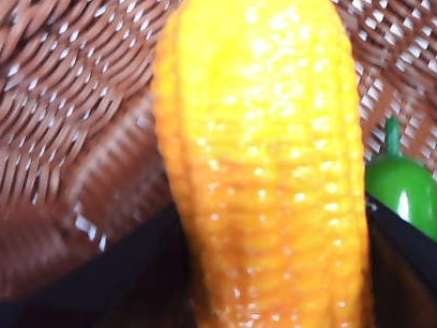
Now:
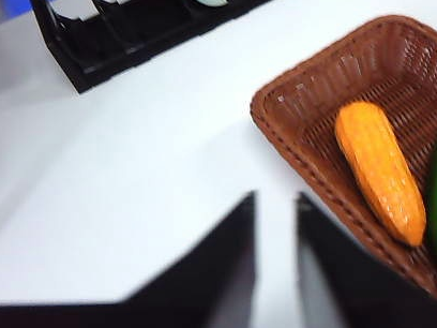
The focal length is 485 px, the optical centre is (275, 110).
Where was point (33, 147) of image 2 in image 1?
out of view
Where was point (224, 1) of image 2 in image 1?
out of view
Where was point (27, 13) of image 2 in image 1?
out of view
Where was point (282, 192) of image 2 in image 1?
hidden
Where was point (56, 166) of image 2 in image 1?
out of view
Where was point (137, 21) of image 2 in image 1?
out of view
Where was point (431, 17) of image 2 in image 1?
out of view
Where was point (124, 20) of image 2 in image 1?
out of view
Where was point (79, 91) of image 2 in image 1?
out of view
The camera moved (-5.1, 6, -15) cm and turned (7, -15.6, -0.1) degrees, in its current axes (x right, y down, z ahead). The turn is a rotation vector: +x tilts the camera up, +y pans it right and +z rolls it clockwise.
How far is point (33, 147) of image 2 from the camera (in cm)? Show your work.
Same point in image 1: out of view, so can't triangulate
Depth ~ 55.6 cm
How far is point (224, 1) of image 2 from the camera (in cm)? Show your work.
Same point in image 1: out of view, so can't triangulate
Depth ~ 60.2 cm
